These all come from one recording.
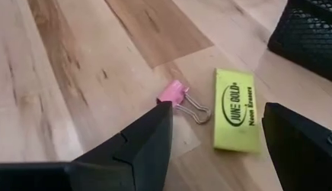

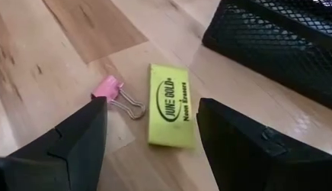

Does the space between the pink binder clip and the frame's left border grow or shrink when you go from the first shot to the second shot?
shrink

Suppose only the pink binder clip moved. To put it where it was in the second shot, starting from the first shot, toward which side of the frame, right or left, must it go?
left

